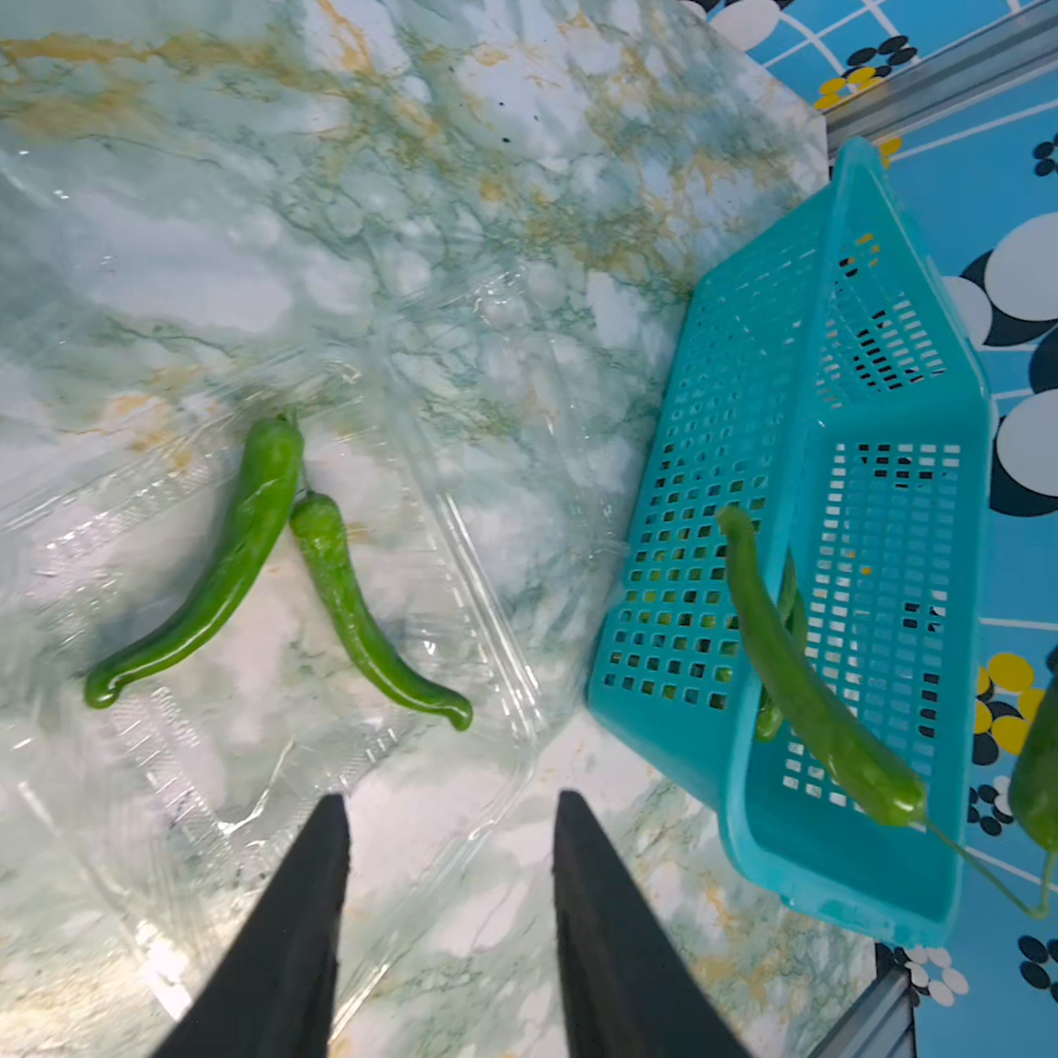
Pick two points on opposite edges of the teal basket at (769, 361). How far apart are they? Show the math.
True size ≈ 31.7 cm
Edges: (766, 889), (817, 194)
Size in pixels = √((817 − 766)² + (889 − 194)²) = 697 px
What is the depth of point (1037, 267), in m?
0.48
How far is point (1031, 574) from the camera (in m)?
0.48
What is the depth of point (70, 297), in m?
0.20
